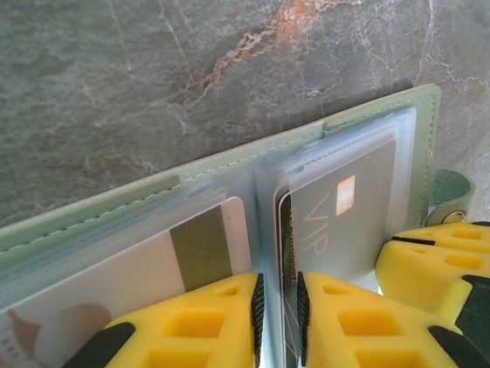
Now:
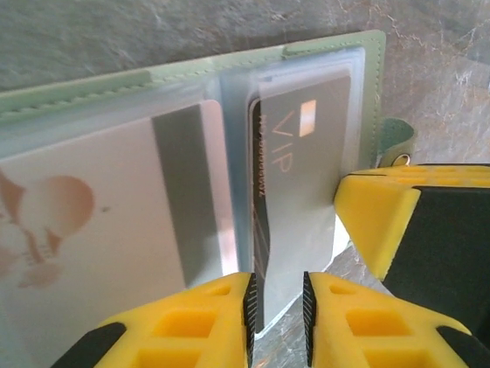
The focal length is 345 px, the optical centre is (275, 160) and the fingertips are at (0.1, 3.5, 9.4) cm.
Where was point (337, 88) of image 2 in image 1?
[380, 157]
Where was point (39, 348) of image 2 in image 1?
out of view
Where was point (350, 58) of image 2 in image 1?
[398, 120]
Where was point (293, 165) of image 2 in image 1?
[329, 244]
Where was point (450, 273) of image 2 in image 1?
out of view
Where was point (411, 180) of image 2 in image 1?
[463, 257]
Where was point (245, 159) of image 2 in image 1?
[274, 251]
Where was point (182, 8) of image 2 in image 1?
[208, 108]
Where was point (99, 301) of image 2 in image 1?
out of view
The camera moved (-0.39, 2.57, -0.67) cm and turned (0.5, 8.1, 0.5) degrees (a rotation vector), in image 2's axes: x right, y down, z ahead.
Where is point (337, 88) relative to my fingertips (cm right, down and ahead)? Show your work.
Match in image 1: (380, 157)
Lens distortion: small
With the camera's turn undone = (380, 157) rotated by (-0.5, -8.1, -0.5) degrees = (329, 159)
Shift in y = 159 - 88 = 71 px
Pixels from centre = 159 - 160 = -1 px
Depth = (focal length * move down - pixels from centre * move ahead) / shift = (345 * 2.57 - (-1) * (-0.67)) / 71 = (886.65 - 0.67) / 71 = 885.98 / 71 = 12.5 cm
Right of the camera = (x - centre x) * depth / focal length = (337 - 275) * 12.5 / 345 = 2.2 cm
Down from the camera = (y - centre y) * depth / focal length = (88 - 160) * 12.5 / 345 = -2.6 cm
Offset = (right, down, depth) - fingertips = (2.2, -2.6, 12.5) - (0.1, 3.5, 9.4) = (2.1, -6.1, 3.1) cm
Between the fingers? no
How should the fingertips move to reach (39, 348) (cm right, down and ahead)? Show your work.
Match in image 1: out of view, so can't triangulate
Depth by eye: about 7.6 cm
Right of the camera = (x - centre x) * depth / focal length = (39 - 275) * 7.6 / 345 = -5.2 cm
Down from the camera = (y - centre y) * depth / focal length = (348 - 160) * 7.6 / 345 = 4.1 cm
Offset = (right, down, depth) - fingertips = (-5.2, 4.1, 7.6) - (0.1, 3.5, 9.4) = (-5.3, 0.6, -1.8) cm
Between the fingers? no
